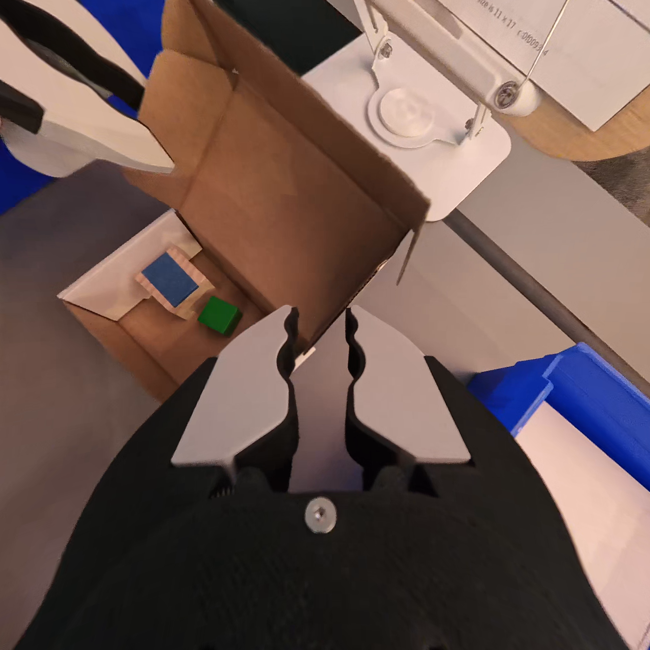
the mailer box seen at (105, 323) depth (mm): 225
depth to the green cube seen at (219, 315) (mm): 231
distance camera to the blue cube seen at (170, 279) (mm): 219
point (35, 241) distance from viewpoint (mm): 252
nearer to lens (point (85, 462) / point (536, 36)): point (536, 36)
